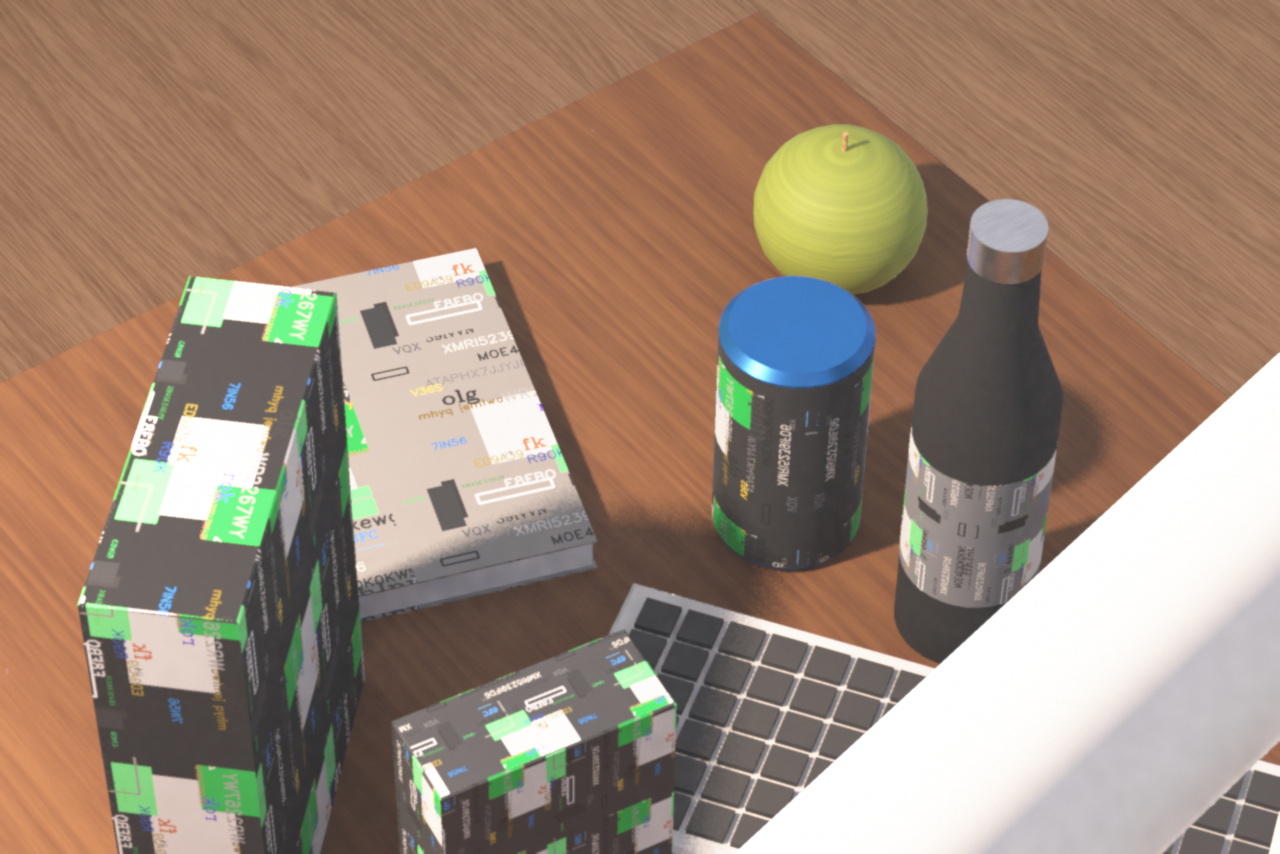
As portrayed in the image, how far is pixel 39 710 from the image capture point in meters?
1.468

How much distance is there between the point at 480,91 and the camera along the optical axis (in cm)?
299.2

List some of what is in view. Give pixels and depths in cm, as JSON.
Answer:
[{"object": "bottle", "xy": [980, 443], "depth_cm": 139.0}, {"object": "book", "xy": [447, 443], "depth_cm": 155.3}]

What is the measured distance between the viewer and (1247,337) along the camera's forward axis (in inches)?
110.02

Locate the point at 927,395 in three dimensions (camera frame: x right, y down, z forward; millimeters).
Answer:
(116, -13, 1399)

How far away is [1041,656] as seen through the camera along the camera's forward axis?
2.742 feet

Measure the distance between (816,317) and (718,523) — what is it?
119 millimetres

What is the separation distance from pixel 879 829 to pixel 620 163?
3.021ft

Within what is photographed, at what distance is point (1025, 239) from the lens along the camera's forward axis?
133.8 cm

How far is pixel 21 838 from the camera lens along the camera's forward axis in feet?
4.665

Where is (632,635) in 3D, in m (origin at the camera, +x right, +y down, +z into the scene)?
(-0.003, 0.089, 1.478)

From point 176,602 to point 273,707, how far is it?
9.0 centimetres

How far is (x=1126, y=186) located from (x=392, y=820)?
161.3 centimetres

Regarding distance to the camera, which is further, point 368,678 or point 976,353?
point 368,678

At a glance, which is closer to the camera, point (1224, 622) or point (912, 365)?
point (1224, 622)

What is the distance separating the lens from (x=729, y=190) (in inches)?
66.82

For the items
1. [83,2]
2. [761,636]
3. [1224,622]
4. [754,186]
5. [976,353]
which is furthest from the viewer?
[83,2]

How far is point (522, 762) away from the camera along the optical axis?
4.040 ft
